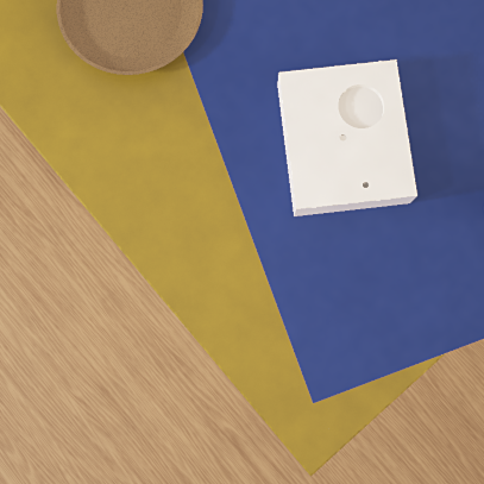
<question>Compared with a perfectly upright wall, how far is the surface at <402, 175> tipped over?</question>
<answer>90 deg.</answer>
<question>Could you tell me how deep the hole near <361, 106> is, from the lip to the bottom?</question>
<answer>8 mm.</answer>
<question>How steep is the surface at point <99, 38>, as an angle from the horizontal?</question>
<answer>1 deg.</answer>
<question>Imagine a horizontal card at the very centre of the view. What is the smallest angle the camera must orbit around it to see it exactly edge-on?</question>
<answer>82 deg.</answer>
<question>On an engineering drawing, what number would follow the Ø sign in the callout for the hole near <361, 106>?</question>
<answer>50 mm.</answer>
